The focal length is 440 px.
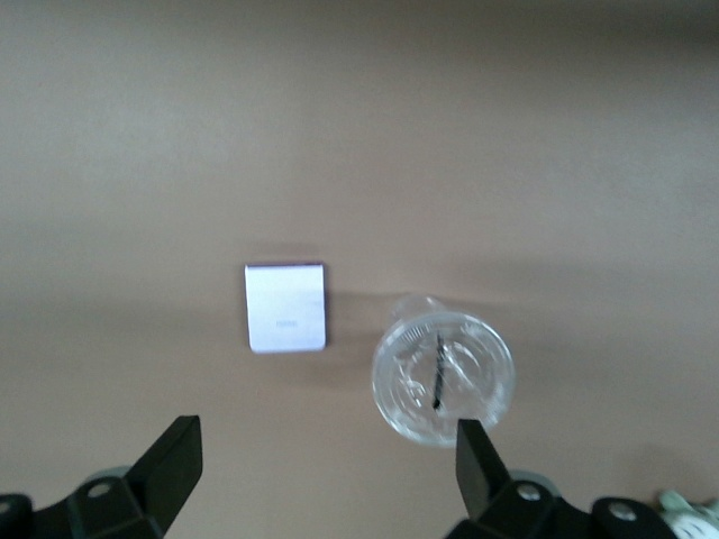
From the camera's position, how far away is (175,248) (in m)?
0.429

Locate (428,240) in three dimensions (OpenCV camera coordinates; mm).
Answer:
(66, -30, 432)

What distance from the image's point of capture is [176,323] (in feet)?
1.448

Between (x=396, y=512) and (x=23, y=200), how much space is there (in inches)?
19.79

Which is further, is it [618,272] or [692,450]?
[692,450]

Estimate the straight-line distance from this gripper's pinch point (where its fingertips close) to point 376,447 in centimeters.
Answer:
33.1

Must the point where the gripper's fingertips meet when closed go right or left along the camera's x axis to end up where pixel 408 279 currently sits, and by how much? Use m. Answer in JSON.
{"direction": "right", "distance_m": 0.057}

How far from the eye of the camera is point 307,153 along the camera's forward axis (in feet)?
1.368

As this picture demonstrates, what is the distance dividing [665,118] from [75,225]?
585 mm

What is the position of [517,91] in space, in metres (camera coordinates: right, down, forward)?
(0.147, -0.171, 0.411)

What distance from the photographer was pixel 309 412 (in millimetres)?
459

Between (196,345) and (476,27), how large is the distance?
0.413 meters

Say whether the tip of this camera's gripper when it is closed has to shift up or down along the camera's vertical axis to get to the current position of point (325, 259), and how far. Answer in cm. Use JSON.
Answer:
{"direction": "up", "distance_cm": 7.1}

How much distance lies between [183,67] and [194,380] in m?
0.307

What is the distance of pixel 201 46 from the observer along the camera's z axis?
0.400m

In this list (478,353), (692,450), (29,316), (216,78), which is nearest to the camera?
(478,353)

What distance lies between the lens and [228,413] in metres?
0.458

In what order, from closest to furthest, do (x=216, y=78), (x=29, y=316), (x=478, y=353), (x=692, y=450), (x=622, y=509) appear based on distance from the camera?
(x=622, y=509)
(x=478, y=353)
(x=216, y=78)
(x=29, y=316)
(x=692, y=450)

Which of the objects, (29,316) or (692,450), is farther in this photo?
(692,450)

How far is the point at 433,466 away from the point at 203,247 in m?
0.335

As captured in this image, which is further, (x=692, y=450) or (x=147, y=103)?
(x=692, y=450)

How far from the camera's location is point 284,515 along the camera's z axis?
0.478 m

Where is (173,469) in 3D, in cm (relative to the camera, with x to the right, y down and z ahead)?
(-5.6, 5.9, 12.8)

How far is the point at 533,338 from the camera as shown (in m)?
0.450

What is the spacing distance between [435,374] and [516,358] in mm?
183

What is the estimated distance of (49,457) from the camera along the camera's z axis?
0.462 metres

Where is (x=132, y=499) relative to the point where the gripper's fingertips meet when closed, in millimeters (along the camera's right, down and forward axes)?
(-46, -3, -58)
